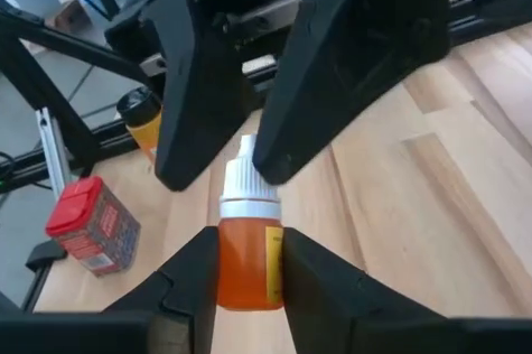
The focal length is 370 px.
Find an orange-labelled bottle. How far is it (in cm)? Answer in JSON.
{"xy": [250, 203], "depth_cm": 9.8}
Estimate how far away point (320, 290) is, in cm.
7.1
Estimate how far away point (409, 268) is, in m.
0.258
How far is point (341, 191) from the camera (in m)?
0.331
